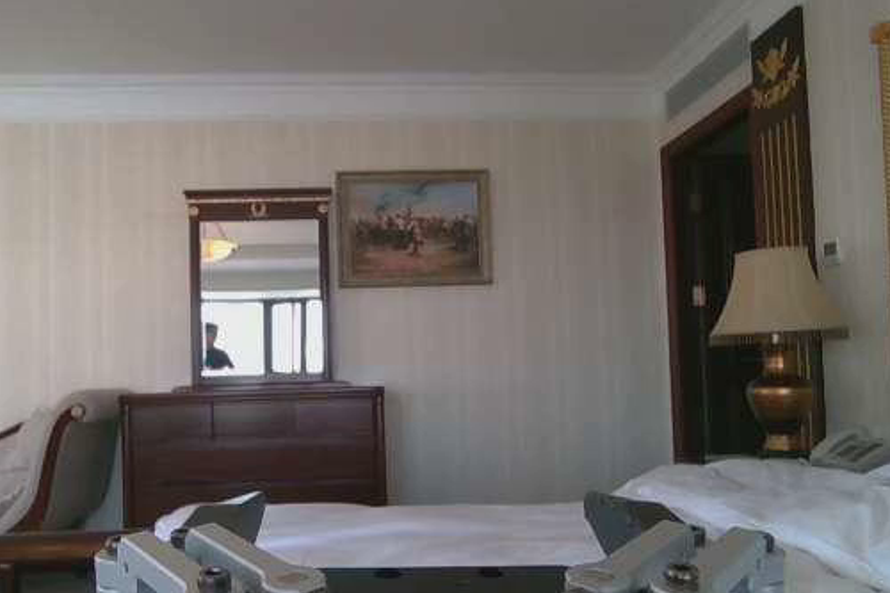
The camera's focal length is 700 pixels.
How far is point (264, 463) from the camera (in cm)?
304.9
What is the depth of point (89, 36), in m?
3.096
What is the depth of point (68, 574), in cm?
315.1
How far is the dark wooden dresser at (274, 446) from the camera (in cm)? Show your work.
Actual span ≈ 112.1 cm
Edges: (124, 461), (383, 436)
Span in the image = sqrt((383 - 124)^2 + (461 - 436)^2) = 260 px
Distance = focal length * actual span / span in the image = 700 * 112.1 / 260 = 301.8 cm
